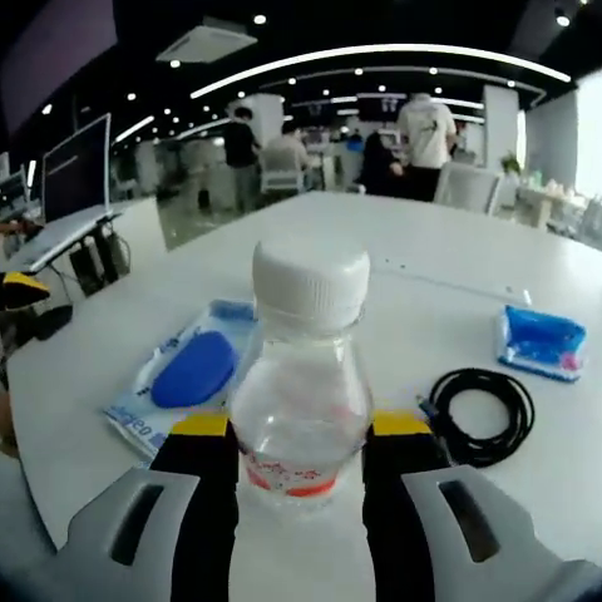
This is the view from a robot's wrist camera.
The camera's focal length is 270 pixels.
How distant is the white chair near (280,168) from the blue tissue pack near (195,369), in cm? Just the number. 288.4
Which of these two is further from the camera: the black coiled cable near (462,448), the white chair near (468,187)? white chair
